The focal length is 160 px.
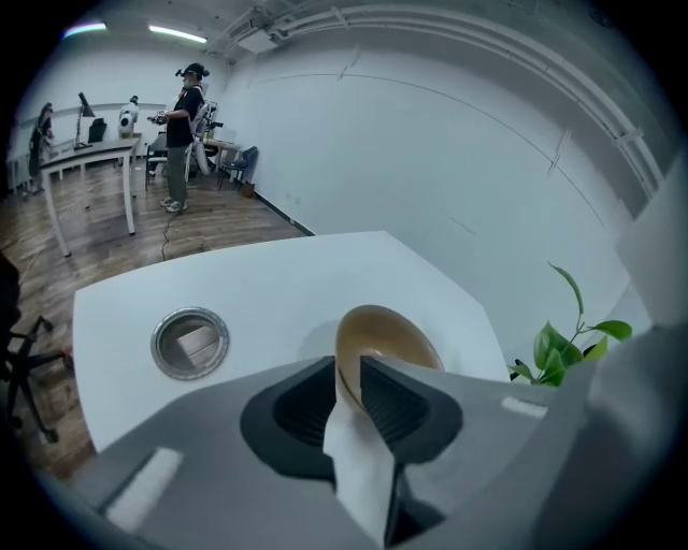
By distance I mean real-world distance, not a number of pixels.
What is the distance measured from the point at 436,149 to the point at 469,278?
1183 millimetres

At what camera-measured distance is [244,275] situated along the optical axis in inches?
7.22

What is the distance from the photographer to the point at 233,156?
2.174 meters

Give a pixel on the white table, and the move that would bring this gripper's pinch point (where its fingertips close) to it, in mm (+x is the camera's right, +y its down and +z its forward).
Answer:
[270,285], offset (-102, -42, 83)

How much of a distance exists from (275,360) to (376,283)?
237mm

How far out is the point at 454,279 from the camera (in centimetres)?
135.2

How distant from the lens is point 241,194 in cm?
221.2

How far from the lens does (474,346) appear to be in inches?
11.87

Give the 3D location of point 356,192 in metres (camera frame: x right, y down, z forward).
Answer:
(0.109, -0.866, 1.567)

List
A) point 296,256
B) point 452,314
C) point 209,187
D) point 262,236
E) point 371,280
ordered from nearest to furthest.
point 296,256 < point 371,280 < point 452,314 < point 262,236 < point 209,187

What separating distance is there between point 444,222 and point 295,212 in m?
1.775

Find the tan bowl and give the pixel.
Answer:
[392,332]

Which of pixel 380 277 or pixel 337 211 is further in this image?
pixel 337 211

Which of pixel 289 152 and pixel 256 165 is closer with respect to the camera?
pixel 289 152

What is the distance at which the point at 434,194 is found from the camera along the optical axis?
1.223 m

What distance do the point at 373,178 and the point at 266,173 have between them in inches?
68.37

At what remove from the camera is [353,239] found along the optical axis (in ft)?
1.506

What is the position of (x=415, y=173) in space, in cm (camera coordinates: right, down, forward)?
(61.9, -91.8, 123.9)

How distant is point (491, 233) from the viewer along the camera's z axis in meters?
1.074
